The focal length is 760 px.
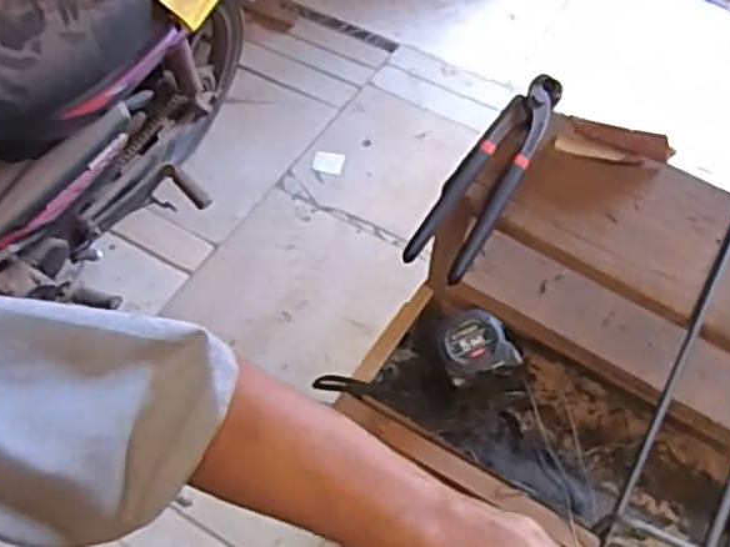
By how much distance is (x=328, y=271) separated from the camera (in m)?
1.88

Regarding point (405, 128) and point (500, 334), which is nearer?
point (500, 334)

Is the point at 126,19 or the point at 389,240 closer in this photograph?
the point at 126,19

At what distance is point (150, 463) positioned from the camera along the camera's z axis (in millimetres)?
382

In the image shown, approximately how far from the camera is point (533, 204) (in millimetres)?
613

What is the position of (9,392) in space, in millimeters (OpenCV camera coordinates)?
(-137, 46, 304)

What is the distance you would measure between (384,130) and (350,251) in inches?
15.95

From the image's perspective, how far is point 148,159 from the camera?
5.632ft

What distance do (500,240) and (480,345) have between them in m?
0.12

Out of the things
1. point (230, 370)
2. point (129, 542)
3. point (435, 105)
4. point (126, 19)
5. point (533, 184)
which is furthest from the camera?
point (435, 105)

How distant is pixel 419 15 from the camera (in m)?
2.46

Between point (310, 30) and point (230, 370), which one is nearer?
point (230, 370)

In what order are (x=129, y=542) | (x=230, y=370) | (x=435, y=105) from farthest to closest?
(x=435, y=105), (x=129, y=542), (x=230, y=370)

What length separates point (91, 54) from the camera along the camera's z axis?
1325 mm

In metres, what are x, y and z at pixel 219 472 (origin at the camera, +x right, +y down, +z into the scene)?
(-0.072, 0.099, 0.386)

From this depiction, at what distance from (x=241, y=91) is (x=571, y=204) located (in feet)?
5.84

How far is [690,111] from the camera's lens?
227.9cm

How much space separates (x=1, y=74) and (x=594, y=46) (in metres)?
1.75

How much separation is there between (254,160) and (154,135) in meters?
0.41

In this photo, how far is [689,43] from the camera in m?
2.33

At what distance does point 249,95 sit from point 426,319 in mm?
1670

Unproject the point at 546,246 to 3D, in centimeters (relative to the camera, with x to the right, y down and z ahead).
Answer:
(14.2, -2.1, 59.0)

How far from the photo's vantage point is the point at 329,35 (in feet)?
7.85
